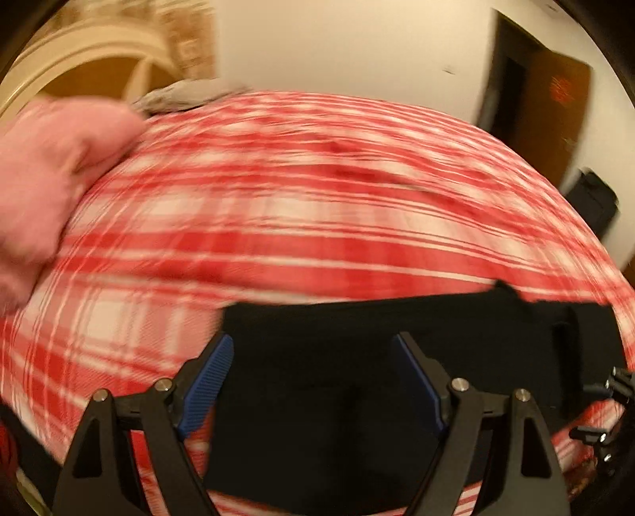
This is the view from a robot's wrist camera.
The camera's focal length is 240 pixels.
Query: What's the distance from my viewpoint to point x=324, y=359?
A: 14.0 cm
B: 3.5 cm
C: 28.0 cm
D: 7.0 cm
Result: A
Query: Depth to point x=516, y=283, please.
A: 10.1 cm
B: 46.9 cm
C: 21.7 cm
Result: C
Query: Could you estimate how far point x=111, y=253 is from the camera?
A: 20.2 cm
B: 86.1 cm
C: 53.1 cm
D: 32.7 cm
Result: A
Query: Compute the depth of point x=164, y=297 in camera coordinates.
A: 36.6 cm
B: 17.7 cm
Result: B
